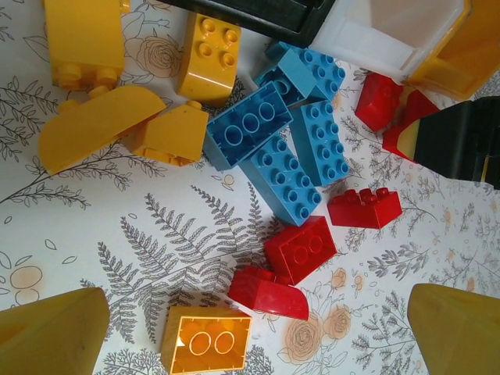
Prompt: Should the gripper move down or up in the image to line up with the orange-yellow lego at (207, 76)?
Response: Up.

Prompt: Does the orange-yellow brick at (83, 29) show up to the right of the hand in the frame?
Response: No.

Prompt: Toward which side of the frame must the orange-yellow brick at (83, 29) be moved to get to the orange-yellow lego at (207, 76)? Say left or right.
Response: Right.

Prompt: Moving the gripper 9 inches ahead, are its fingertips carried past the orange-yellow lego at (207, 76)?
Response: Yes.

